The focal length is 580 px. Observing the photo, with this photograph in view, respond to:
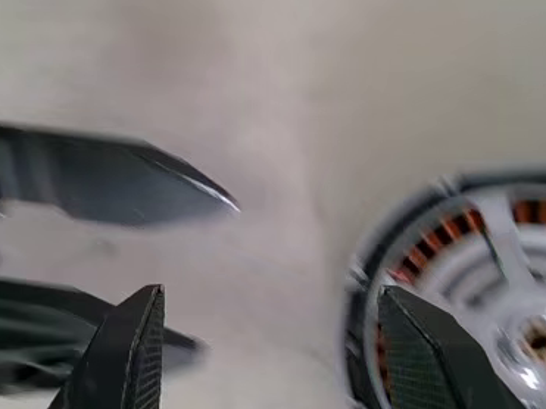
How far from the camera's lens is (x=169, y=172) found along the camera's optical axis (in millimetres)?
169

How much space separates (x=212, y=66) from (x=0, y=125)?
89 mm

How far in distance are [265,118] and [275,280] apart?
0.062 meters

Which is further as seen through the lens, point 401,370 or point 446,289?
point 446,289

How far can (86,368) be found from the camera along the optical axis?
7.3 cm

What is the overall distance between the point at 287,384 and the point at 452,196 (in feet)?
0.250

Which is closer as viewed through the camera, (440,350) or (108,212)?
(440,350)

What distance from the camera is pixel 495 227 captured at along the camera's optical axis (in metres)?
0.175

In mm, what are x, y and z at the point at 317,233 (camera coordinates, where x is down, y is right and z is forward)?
(9, 14, 195)

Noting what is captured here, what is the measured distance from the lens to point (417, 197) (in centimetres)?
18.8

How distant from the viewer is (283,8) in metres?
0.233

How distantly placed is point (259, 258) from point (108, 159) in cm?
6.1

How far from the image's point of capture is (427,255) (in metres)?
0.179

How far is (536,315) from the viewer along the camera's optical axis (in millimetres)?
164

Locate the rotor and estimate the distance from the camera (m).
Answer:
(537, 339), 0.163 m

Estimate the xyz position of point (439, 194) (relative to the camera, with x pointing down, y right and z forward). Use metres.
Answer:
(-0.003, 0.050, 0.186)

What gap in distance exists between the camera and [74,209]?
17.7 centimetres

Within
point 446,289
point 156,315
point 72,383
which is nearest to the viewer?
point 72,383
